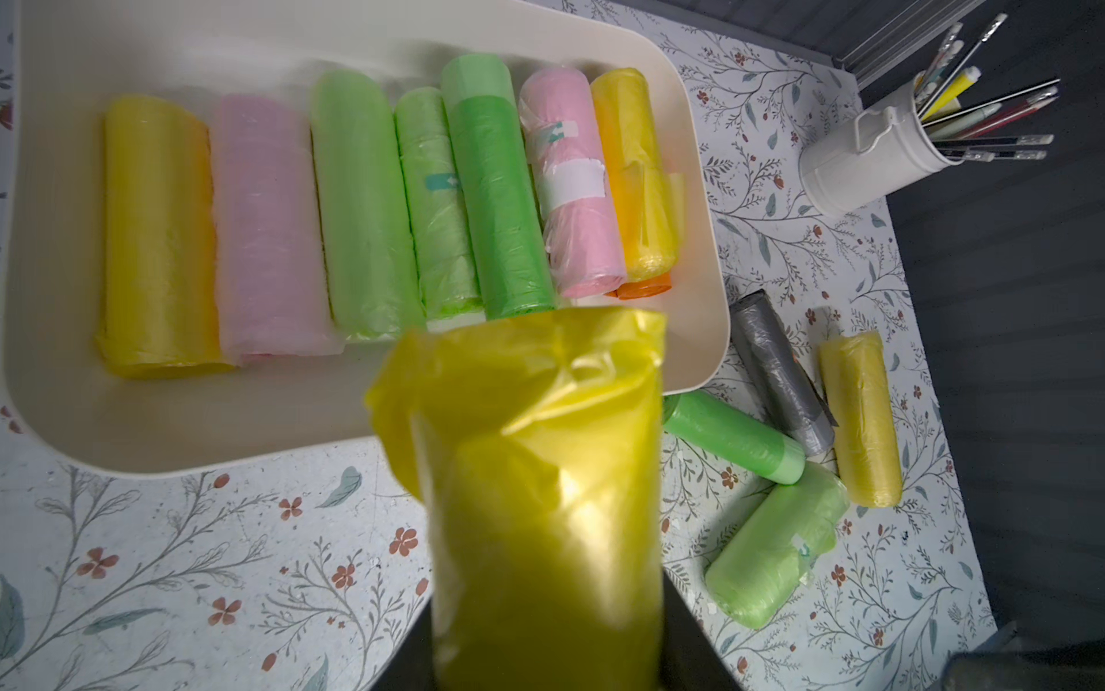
What's the span of the pink roll near (270, 272) along its longest direction? Roughly is fine. Write numbers in words.
Answer: thirteen centimetres
Which would the camera see as farther away: the pink roll near (270, 272) or the storage box near (190, 51)?
Answer: the storage box
Estimate the true distance between the pink roll near (270, 272) and the green roll near (477, 90). Roughly is fine. Write numbers in words.
Answer: fifteen centimetres
